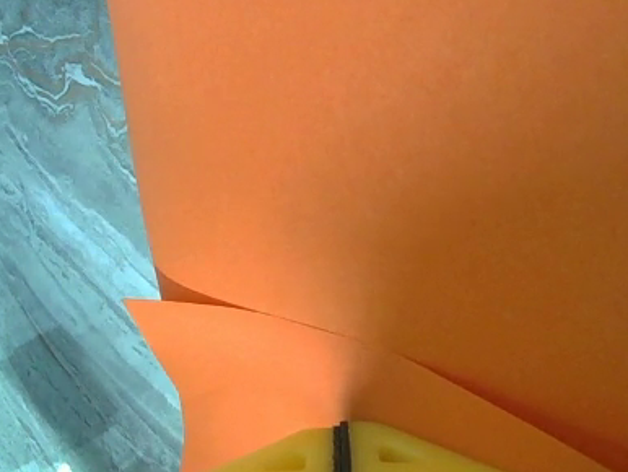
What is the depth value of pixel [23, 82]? 5.1 inches
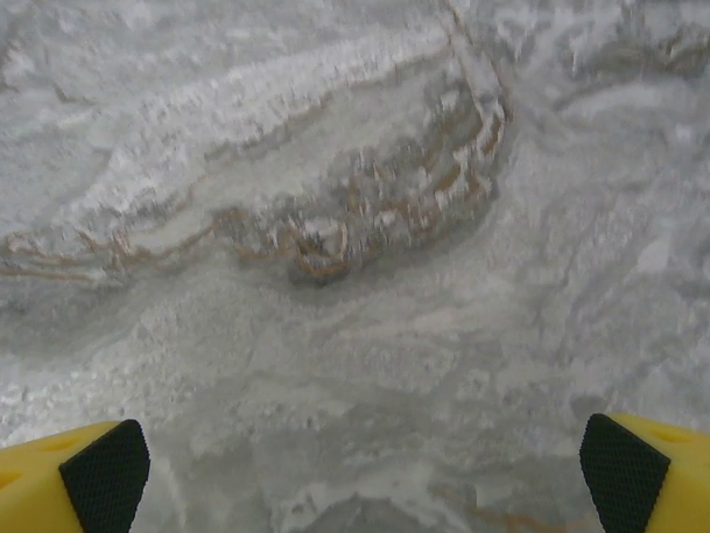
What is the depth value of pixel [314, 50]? 7.3 inches
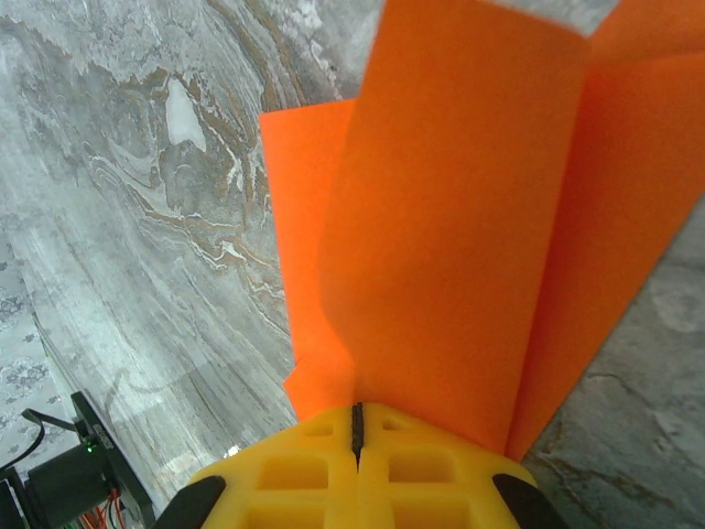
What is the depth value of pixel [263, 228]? 4.0 inches
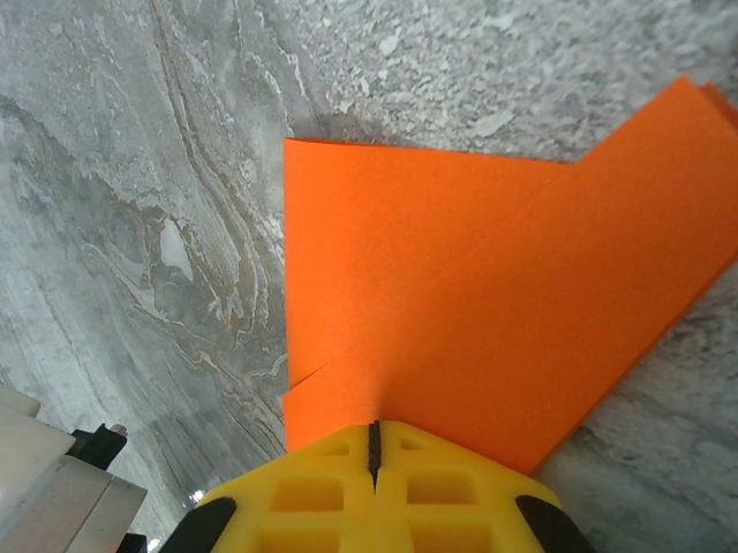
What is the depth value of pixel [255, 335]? 4.8 inches
